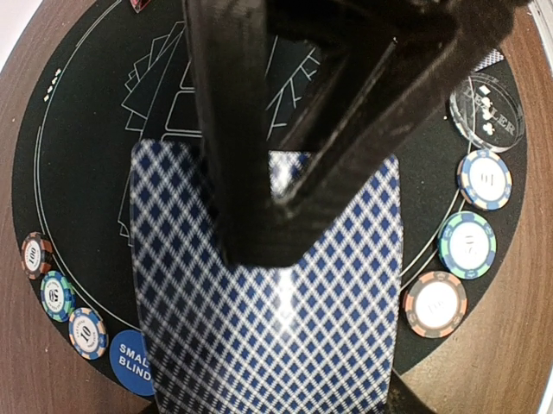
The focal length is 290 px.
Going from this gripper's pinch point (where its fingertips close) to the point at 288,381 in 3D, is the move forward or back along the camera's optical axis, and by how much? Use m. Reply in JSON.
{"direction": "back", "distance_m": 0.034}

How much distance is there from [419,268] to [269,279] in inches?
5.07

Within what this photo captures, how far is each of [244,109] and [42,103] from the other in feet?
1.080

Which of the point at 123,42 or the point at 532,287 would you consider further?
the point at 123,42

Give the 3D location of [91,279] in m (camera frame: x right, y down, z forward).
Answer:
(-0.145, 0.048, 0.182)

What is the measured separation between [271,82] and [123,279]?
0.561 feet

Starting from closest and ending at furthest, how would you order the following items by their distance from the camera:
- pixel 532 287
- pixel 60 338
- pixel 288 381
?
pixel 288 381
pixel 532 287
pixel 60 338

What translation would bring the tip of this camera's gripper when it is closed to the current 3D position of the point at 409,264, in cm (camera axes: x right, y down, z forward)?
(7.2, -2.5, 6.5)

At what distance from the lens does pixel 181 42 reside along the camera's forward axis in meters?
0.205

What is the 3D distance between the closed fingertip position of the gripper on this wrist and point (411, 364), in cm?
10.1

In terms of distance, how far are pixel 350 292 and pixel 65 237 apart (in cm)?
23.2

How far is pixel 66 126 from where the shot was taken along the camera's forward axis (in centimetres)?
20.9

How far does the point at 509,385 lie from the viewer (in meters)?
0.137

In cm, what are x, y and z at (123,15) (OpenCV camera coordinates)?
(-17.0, -21.3, 22.6)

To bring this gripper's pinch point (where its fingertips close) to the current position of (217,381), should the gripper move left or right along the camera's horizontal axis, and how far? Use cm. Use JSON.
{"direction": "left", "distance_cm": 1.6}

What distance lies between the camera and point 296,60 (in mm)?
188

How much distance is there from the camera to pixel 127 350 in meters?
0.166

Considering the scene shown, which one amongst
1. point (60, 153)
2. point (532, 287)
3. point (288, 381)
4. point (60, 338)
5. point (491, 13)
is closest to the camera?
point (491, 13)

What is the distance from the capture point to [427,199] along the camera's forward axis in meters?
0.163

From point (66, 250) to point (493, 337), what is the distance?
321mm

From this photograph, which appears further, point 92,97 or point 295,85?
point 92,97

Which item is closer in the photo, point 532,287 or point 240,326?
point 240,326

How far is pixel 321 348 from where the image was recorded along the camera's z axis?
6.0 centimetres

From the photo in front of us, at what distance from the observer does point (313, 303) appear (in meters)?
0.060

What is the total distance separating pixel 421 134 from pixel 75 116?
28.6 cm

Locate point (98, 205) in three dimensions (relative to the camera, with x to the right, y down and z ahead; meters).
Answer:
(-0.141, -0.008, 0.190)

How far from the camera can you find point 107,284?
17.9cm
